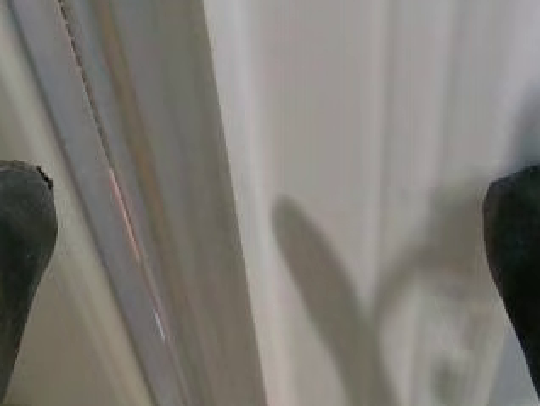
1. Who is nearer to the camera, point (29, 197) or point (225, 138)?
Point (29, 197).
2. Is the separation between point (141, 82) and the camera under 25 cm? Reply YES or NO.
YES.
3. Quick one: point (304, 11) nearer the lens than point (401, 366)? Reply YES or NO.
YES.
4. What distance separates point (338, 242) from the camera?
18.6 cm.
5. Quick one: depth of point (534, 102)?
12.7 cm.
